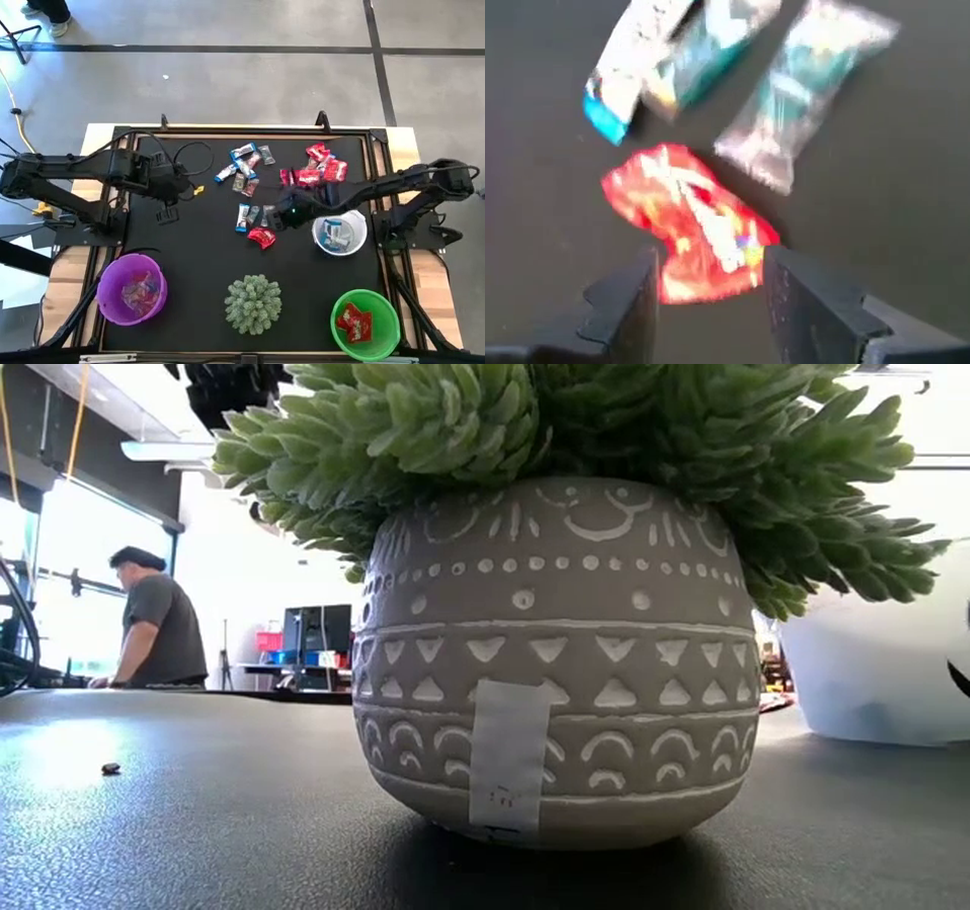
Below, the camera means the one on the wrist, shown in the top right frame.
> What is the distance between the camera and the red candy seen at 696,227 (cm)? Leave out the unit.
17.7
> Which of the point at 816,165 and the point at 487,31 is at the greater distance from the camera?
point at 487,31
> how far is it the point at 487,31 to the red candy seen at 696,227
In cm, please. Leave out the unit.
19.3
